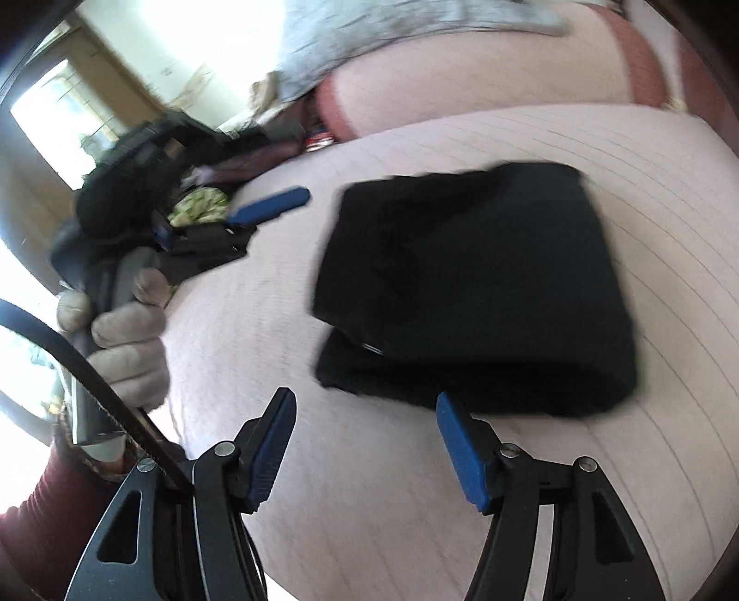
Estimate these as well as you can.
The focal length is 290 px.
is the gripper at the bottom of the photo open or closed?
it's open, with a wide gap between its two fingers.
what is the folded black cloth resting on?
it's lying on the pale pink surface with thin stitched-looking lines.
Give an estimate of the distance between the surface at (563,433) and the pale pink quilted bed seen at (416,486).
80 mm
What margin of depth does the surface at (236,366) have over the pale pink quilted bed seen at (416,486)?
133 mm
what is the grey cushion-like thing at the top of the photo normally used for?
it looks like a pillow, which is normally used for resting your head on.
